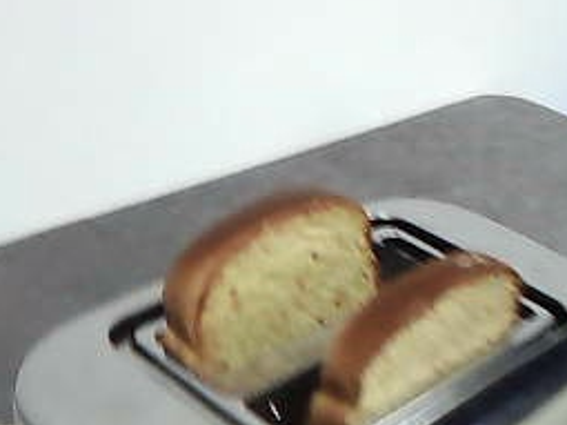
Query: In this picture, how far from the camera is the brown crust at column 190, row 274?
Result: Close to 38.9 cm.
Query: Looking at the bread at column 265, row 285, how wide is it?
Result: roughly 6.7 cm
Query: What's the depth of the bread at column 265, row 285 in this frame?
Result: Roughly 41.0 cm.
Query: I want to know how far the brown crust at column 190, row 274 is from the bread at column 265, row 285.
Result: Roughly 3.4 cm.
